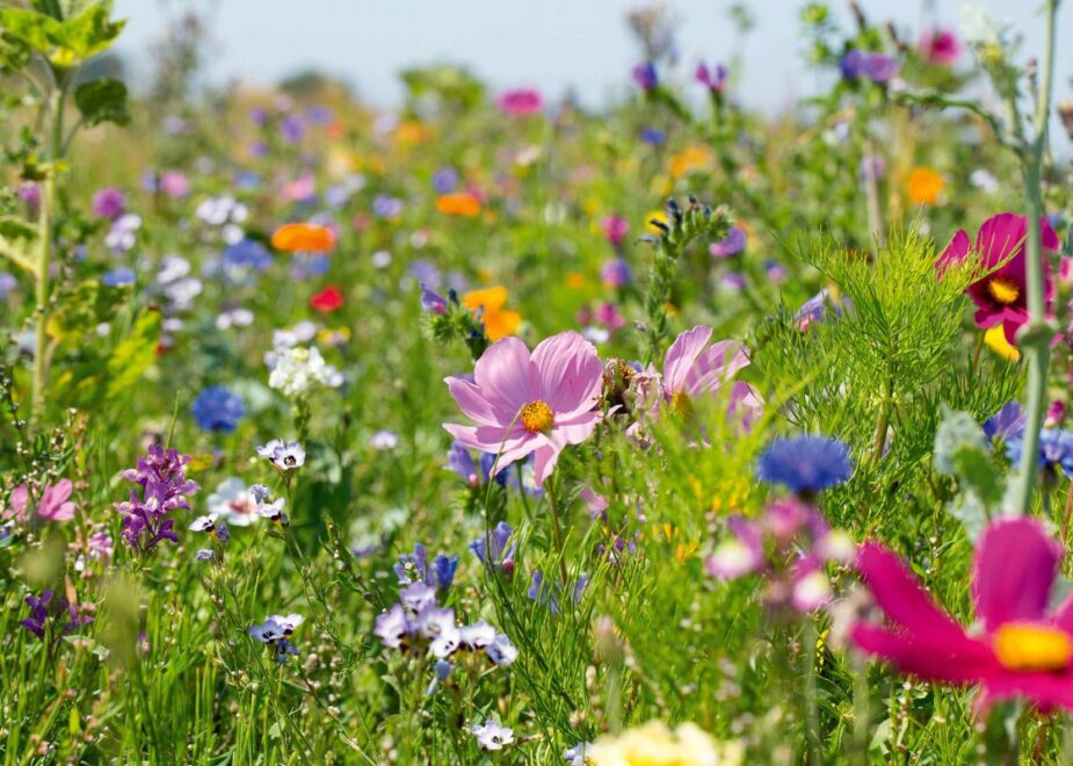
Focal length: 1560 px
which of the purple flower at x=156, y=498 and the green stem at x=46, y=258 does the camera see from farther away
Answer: the green stem
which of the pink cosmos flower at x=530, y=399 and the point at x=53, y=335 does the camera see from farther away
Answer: the point at x=53, y=335
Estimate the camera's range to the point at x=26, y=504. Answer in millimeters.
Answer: 699 millimeters
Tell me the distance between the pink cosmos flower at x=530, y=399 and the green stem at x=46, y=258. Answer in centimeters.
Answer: 34.2 centimeters
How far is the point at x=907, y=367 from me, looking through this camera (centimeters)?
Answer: 65.2 centimeters
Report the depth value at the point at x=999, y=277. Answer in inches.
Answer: 27.5 inches
